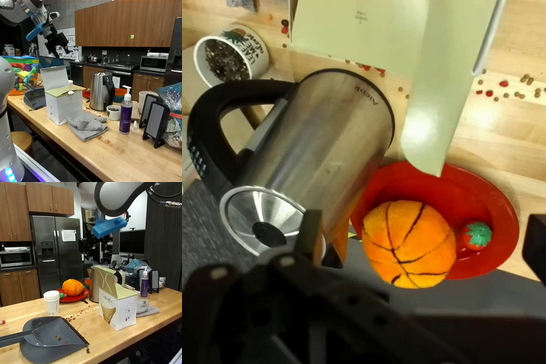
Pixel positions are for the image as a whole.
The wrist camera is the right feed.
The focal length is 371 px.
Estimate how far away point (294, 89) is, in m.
0.484
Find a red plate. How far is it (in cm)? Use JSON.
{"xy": [487, 202], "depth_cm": 52.6}
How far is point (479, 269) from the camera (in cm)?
59.7
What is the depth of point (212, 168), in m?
0.366
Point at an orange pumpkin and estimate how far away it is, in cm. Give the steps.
Location: (409, 245)
Opposite edges: (363, 244), (456, 244)
Size in the image = 456 - 363 = 93 px
Physical size ≈ 13.7 cm
Depth = focal length * physical size / size in the image = 371 * 13.7 / 93 = 54.7 cm
